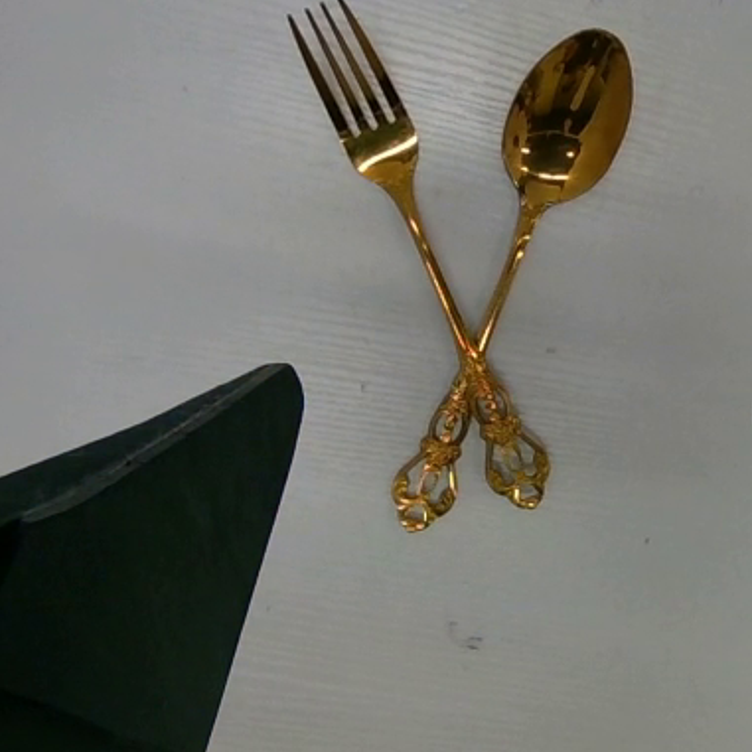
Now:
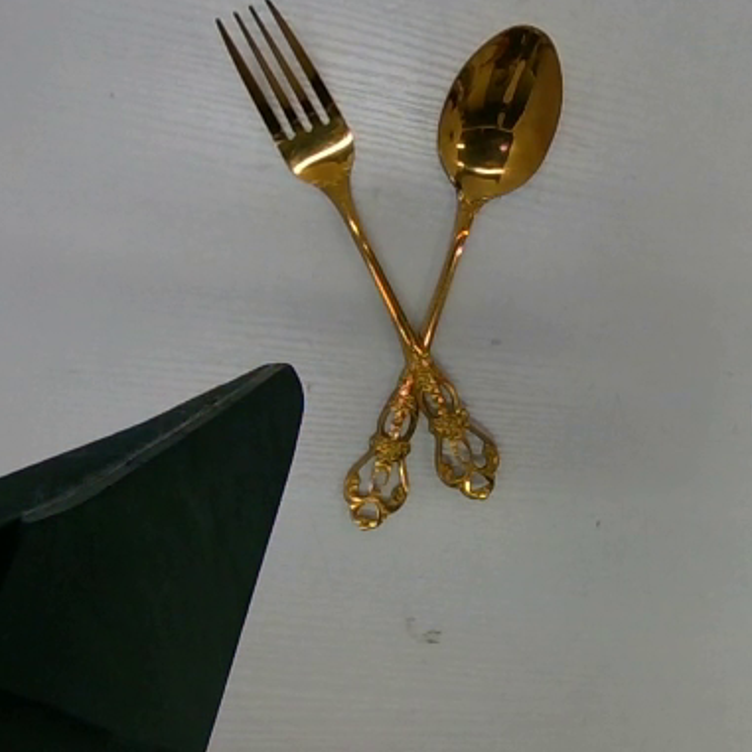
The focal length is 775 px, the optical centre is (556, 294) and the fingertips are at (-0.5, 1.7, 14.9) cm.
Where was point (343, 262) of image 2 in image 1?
[403, 262]
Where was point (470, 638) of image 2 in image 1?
[512, 646]
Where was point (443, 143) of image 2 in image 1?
[507, 146]
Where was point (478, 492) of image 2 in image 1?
[527, 501]
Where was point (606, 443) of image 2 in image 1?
[660, 458]
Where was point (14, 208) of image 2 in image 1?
[87, 195]
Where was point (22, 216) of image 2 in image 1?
[94, 203]
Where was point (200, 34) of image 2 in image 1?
[271, 30]
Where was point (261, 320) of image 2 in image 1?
[320, 317]
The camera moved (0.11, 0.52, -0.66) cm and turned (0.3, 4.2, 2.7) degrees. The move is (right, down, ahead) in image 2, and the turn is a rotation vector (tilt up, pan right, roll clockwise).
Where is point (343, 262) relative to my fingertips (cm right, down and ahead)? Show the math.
Same point in image 1: (403, 262)
Lens distortion: small, but the parallax is too slight for a reliable depth
Estimated depth ~ 29.4 cm
Right of the camera = (x - centre x) * depth / focal length = (343 - 556) * 29.4 / 775 = -8.1 cm
Down from the camera = (y - centre y) * depth / focal length = (262 - 294) * 29.4 / 775 = -1.2 cm
Offset = (right, down, depth) - fingertips = (-8.1, -1.2, 29.4) - (-0.5, 1.7, 14.9) = (-7.6, -2.9, 14.5) cm
Between the fingers? no
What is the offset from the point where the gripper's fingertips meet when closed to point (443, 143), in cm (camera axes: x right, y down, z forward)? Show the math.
Same point in image 1: (507, 146)
Lens distortion: small, but the parallax is too slight for a reliable depth
Estimated depth ~ 28.6 cm
Right of the camera = (x - centre x) * depth / focal length = (443 - 556) * 28.6 / 775 = -4.2 cm
Down from the camera = (y - centre y) * depth / focal length = (143 - 294) * 28.6 / 775 = -5.6 cm
Offset = (right, down, depth) - fingertips = (-4.2, -5.6, 28.6) - (-0.5, 1.7, 14.9) = (-3.7, -7.3, 13.7) cm
Between the fingers? no
